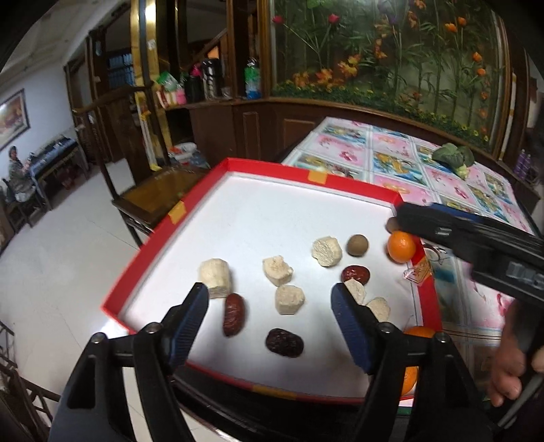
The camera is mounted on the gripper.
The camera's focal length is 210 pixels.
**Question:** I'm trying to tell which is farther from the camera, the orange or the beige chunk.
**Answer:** orange

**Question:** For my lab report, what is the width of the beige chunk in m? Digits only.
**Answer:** 0.023

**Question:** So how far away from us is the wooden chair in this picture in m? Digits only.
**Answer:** 0.816

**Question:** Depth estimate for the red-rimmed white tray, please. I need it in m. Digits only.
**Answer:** 0.201

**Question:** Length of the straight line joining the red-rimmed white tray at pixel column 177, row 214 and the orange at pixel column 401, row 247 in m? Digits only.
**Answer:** 0.230

